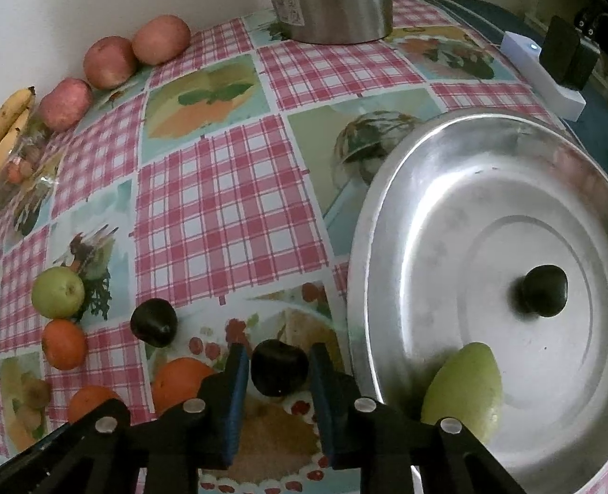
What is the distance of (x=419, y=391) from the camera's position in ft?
0.388

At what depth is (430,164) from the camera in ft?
0.471

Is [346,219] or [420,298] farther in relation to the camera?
[346,219]

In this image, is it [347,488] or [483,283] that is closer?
[347,488]

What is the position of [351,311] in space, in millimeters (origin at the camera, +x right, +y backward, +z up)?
(19, -110, -25)

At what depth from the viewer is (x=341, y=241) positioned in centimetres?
15.6

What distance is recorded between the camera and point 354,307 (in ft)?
0.362

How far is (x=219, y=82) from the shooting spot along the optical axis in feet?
0.750

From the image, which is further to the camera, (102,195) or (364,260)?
(102,195)

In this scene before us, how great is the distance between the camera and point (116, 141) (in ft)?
0.739

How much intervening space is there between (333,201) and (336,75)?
125mm

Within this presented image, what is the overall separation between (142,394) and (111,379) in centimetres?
2.9

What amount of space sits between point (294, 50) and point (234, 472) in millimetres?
336

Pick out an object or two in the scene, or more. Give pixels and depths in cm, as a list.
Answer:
- counter (225, 204): 17.5 cm
- dark plum (280, 367): 11.8 cm
- steel plate (375, 218): 12.3 cm
- green mango (464, 389): 9.2 cm

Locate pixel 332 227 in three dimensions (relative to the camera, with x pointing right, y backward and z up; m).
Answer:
(0.016, -0.160, 0.011)

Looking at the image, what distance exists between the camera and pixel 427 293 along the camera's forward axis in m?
0.138

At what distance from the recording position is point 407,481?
0.148 ft

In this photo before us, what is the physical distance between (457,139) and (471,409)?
0.139m
